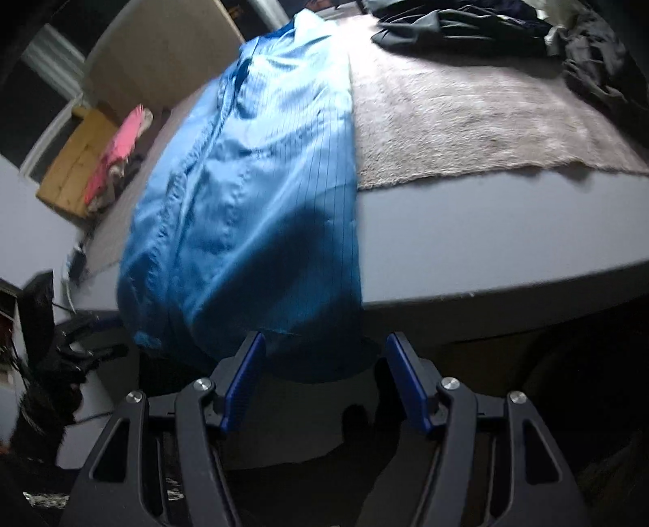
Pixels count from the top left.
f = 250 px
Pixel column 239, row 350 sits 9.6 cm from the camera.
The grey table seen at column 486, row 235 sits 9.5 cm from the camera.
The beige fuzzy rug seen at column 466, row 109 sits 12.1 cm from the camera.
